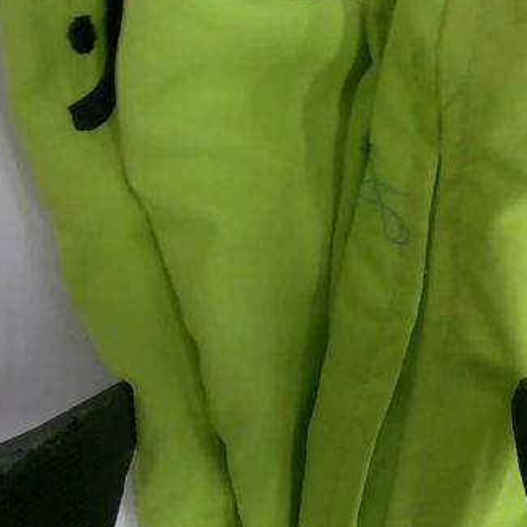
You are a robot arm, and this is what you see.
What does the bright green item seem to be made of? It seems to be made of soft fabric.
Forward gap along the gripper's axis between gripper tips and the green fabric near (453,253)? 2.5 cm
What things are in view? Folded green cloth, black gripper fingers, pale surface
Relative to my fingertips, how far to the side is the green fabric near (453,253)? Right: 3.4 cm
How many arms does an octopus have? Eight
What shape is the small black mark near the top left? A round dot
